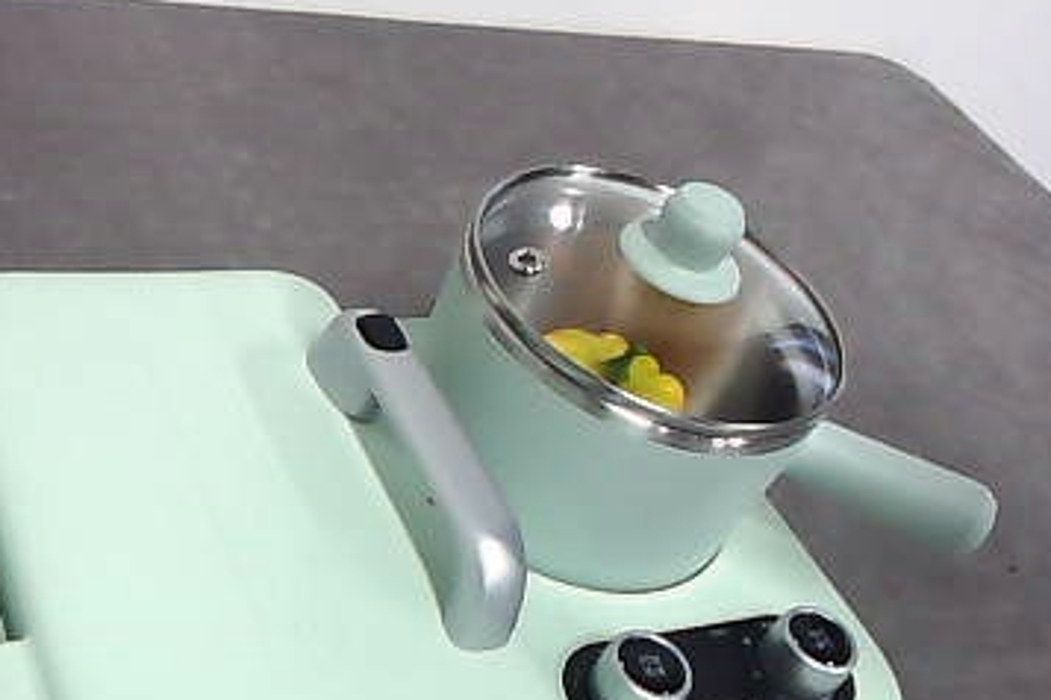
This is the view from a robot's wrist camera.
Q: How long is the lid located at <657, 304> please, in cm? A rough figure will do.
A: I'd say 15 centimeters.
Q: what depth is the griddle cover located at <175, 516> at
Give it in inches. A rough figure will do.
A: The depth is 17 inches.
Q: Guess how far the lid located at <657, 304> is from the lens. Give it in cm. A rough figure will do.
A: 50 centimeters, roughly.
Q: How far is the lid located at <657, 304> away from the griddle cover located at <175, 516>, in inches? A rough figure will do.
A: About 8 inches.
